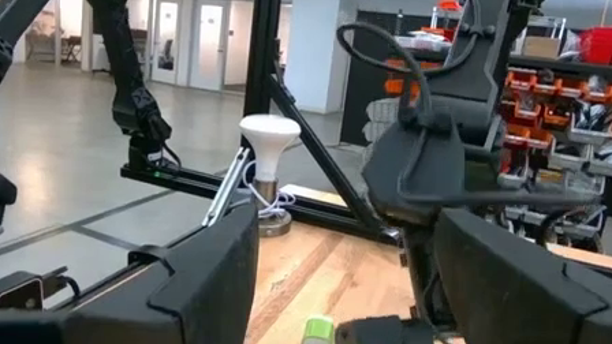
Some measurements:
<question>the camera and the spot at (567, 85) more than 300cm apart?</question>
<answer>no</answer>
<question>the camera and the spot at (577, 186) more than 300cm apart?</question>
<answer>no</answer>
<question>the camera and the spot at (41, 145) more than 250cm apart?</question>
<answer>yes</answer>
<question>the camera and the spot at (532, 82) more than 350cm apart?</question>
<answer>no</answer>
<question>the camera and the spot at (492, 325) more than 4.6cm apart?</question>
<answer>yes</answer>
